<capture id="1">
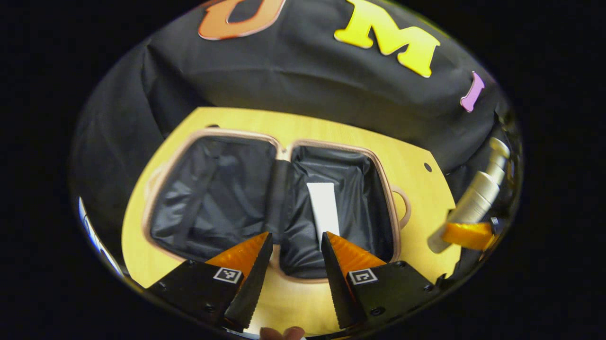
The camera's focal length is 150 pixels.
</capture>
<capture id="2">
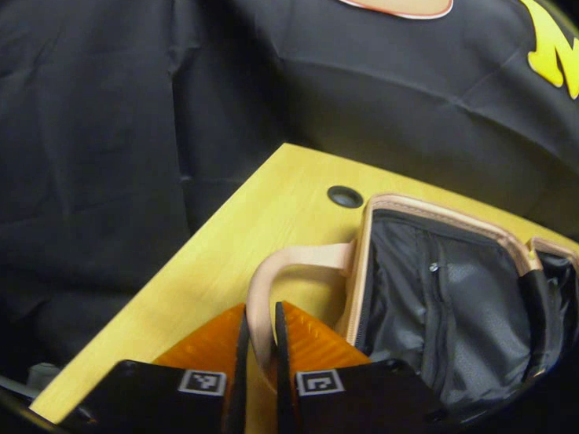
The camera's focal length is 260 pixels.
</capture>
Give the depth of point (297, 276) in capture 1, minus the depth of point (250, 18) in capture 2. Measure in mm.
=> -106 mm.
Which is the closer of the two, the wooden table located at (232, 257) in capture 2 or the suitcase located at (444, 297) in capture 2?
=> The suitcase.
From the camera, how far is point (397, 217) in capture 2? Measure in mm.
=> 233 mm.
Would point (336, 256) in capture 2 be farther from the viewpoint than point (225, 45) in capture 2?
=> No.
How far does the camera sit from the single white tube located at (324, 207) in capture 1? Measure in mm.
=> 281 mm.
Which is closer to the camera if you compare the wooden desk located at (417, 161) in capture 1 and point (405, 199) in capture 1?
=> Point (405, 199) in capture 1.
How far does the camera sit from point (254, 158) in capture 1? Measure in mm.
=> 292 mm.
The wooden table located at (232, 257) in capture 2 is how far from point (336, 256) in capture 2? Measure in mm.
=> 98 mm.
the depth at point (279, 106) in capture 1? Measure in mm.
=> 450 mm.
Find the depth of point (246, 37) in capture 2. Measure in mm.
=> 310 mm.
